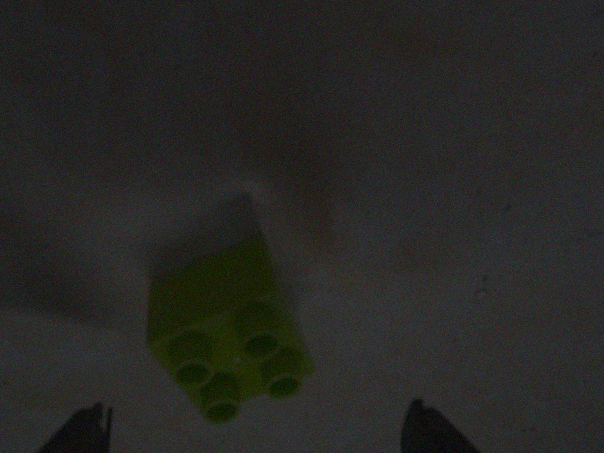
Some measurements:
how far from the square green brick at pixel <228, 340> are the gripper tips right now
2 cm.
